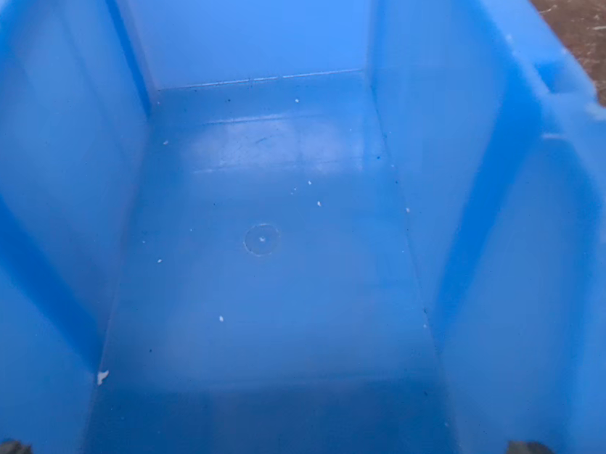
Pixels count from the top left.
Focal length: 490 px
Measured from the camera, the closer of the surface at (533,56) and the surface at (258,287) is the surface at (533,56).
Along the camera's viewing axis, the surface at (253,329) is 0.20m out.
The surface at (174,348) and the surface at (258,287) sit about 0.04m from each other.
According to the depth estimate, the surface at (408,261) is 0.21m from the camera.
